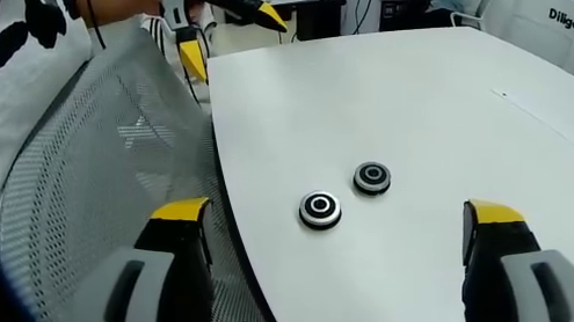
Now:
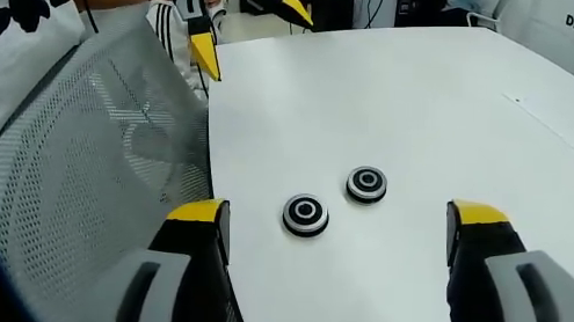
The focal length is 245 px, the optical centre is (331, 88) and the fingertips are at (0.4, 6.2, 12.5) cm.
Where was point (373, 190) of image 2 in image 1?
[379, 183]
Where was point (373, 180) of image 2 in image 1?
[378, 173]
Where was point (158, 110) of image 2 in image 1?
[166, 124]
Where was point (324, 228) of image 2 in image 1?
[338, 221]
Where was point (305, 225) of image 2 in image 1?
[321, 218]
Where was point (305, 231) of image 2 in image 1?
[321, 224]
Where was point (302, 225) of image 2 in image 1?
[318, 218]
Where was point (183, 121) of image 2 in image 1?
[190, 133]
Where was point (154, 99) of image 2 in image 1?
[162, 113]
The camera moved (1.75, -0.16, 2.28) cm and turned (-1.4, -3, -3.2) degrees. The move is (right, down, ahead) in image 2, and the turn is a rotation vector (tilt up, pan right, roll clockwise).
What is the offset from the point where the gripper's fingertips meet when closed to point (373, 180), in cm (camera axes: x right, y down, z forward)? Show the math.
Match in image 1: (378, 173)
Lens distortion: small
Corrected for the turn = (378, 173) rotated by (1.4, 3, 3.2) degrees = (386, 170)
Disparity in x = 386 - 373 = 13 px
Pixels from centre = 386 - 331 = 55 px
Depth = (focal length * move right - pixels from centre * move ahead) / disparity = (245 * 1.75 - 55 * 2.28) / 13 = (428.75 - 125.4) / 13 = 303.35 / 13 = 23.3 cm
Right of the camera ~ 4.3 cm
Down from the camera ~ 9.3 cm
Offset = (right, down, depth) - fingertips = (4.3, 9.3, 23.3) - (0.4, 6.2, 12.5) = (3.9, 3.1, 10.8) cm
Is that point where the fingertips would close? no
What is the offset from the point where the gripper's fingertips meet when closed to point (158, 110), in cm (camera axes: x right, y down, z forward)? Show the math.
Match in image 1: (166, 124)
Lens distortion: too large to triangulate
Estimated depth ~ 24.3 cm
Right of the camera ~ -21.1 cm
Down from the camera ~ 2.7 cm
Offset = (right, down, depth) - fingertips = (-21.1, 2.7, 24.3) - (0.4, 6.2, 12.5) = (-21.5, -3.5, 11.8) cm
Is that point where the fingertips would close? no
